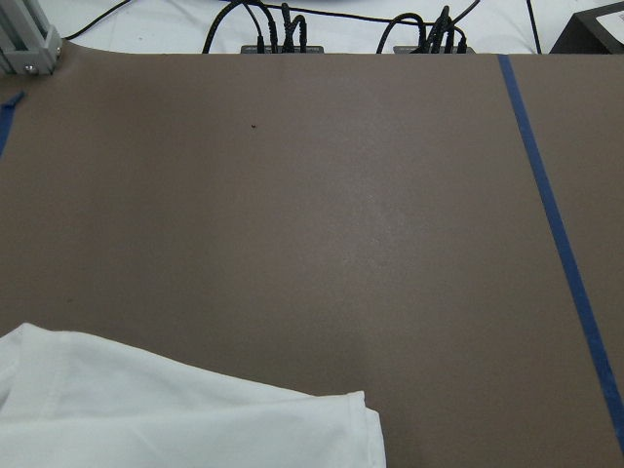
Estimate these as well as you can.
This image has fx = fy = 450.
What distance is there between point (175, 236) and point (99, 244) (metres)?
0.048 m.
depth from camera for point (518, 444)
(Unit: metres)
0.252 m.
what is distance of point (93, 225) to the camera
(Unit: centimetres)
30.3 cm.
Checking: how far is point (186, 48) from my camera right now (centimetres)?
53.3 cm.
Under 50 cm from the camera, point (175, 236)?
Yes.
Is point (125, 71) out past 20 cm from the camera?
Yes.
